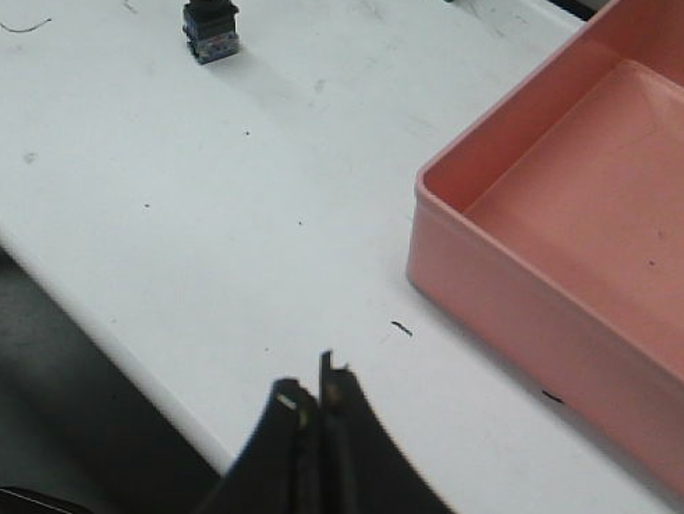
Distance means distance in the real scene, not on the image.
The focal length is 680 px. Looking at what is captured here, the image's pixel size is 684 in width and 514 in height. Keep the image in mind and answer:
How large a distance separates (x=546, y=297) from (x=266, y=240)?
0.192 meters

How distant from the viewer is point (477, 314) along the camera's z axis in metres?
0.419

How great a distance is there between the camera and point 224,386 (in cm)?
40.8

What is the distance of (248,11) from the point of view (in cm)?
58.2

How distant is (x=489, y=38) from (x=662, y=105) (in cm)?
14.6

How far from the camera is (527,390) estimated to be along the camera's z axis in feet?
1.401

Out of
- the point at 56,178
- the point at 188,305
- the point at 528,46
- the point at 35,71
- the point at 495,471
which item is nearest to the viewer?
the point at 495,471

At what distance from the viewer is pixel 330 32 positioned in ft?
1.896

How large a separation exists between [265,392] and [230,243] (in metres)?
0.108

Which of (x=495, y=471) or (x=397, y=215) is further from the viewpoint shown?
(x=397, y=215)

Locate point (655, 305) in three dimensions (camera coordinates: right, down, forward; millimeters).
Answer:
(203, 31, 461)

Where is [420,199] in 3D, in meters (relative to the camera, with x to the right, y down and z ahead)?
(0.042, -0.031, 0.375)

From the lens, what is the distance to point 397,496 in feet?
0.254

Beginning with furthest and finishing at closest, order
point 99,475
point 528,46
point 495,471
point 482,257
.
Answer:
point 99,475 > point 528,46 > point 495,471 > point 482,257

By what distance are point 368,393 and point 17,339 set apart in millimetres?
930

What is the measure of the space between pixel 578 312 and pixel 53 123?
0.383 m

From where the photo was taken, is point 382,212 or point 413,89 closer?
point 382,212

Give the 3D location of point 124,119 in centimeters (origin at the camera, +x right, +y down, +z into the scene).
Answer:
(-16.3, -10.4, 50.7)

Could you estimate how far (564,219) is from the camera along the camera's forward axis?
48.9 centimetres

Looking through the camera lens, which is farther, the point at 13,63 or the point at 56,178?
the point at 13,63

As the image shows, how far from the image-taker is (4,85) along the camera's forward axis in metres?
0.512

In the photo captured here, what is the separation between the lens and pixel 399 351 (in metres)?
0.432

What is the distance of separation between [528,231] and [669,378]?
0.167 meters
